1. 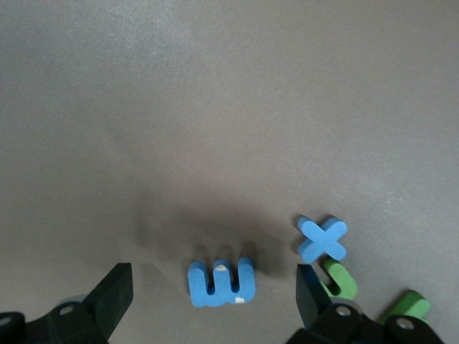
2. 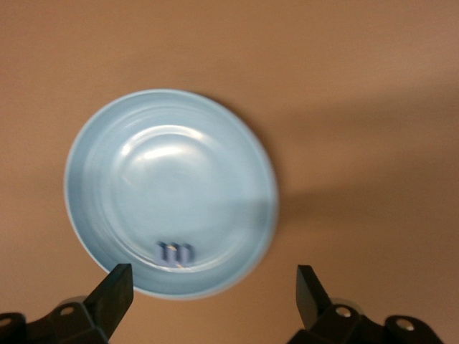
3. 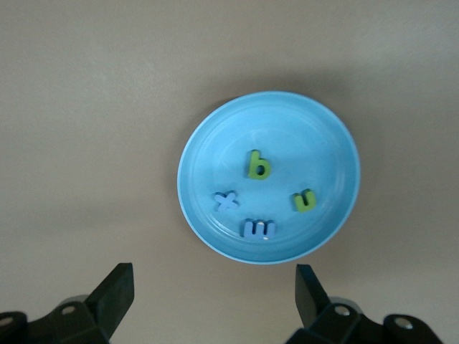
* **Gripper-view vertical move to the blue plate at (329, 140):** Up
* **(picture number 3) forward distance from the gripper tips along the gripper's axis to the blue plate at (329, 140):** 15.0 cm
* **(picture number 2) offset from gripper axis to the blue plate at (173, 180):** Left by 4.7 cm and up by 4.7 cm
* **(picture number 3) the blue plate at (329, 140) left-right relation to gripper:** Right
